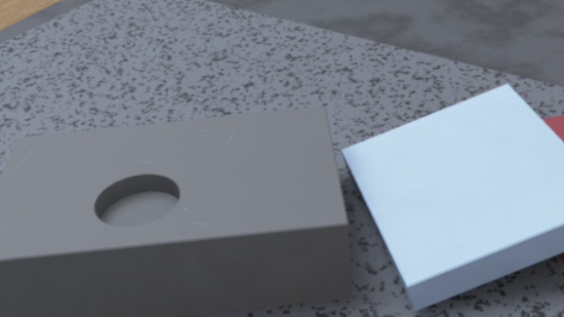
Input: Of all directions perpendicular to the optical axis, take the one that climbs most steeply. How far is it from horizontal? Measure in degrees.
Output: approximately 56 degrees
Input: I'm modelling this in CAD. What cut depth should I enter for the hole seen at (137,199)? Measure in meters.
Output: approximately 0.008 m
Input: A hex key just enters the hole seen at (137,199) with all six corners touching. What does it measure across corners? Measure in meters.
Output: approximately 0.031 m
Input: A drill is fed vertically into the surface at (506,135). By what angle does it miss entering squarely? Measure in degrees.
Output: approximately 14 degrees
